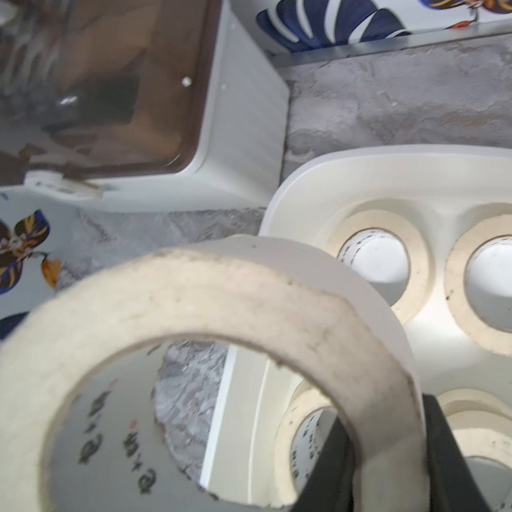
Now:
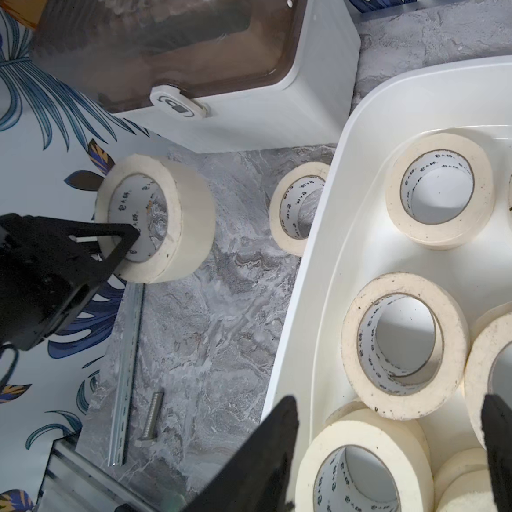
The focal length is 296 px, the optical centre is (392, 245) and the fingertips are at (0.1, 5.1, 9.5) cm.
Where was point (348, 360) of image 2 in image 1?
[282, 482]
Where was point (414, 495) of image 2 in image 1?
out of view
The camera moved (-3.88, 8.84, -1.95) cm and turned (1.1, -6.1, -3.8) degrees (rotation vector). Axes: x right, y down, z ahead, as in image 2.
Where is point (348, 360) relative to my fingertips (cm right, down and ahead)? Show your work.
In image 1: (282, 482)
Lens distortion: small
With the camera's turn undone = (282, 482) rotated by (-1.1, 6.1, 3.8) degrees = (300, 476)
Shift in y = 476 - 360 = 116 px
Pixels from centre = 476 - 245 = 231 px
Depth = (focal length · move down - pixels from centre · move ahead) / shift = (296 · 8.84 - 231 · (-1.95)) / 116 = (2616.64 - (-450.45)) / 116 = 3067.09 / 116 = 26.4 cm
Right of the camera ≈ -3.9 cm
Down from the camera ≈ 9.6 cm
From the fingertips = (right, down, depth) - fingertips = (-3.9, 9.6, 26.4) - (0.1, 5.1, 9.5) = (-4.0, 4.5, 16.9) cm
Between the fingers? no
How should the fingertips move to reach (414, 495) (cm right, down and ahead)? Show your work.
In image 1: out of view, so can't triangulate
Depth by eye ≈ 23.1 cm
Right of the camera ≈ 1.8 cm
Down from the camera ≈ 18.3 cm
From the fingertips = (right, down, depth) - fingertips = (1.8, 18.3, 23.1) - (0.1, 5.1, 9.5) = (1.7, 13.2, 13.6) cm
Between the fingers? no
